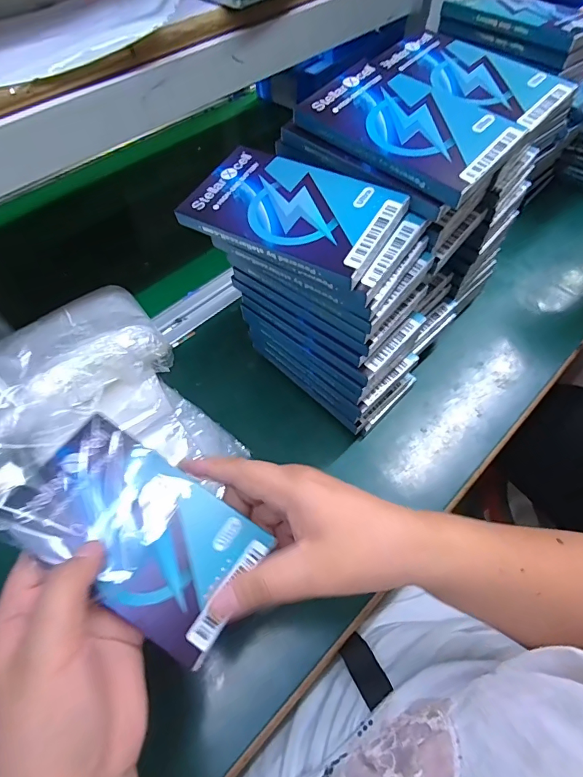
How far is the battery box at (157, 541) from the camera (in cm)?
23.9
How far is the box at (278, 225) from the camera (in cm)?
27.8
